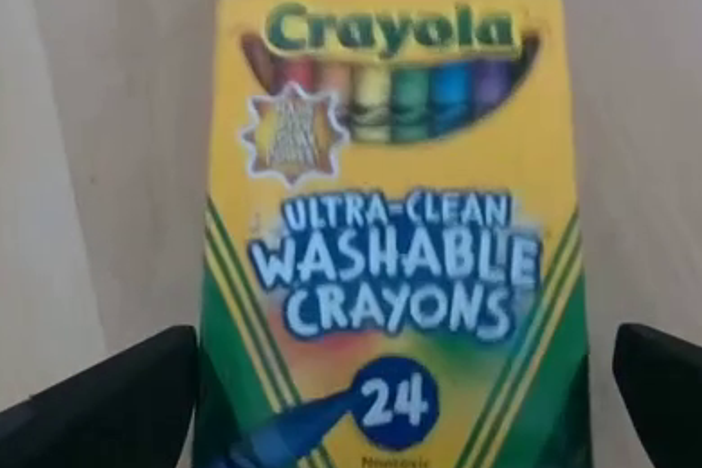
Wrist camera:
To be aimed dead at the Crayola crayon box @ (389,231), I should move in my camera view up.
The lateral offset of the Crayola crayon box @ (389,231) from the gripper fingertips is 0.4 cm to the left.
Only counting the approach direction, the Crayola crayon box @ (389,231) is forward of the fingertip plane by 0.7 cm.
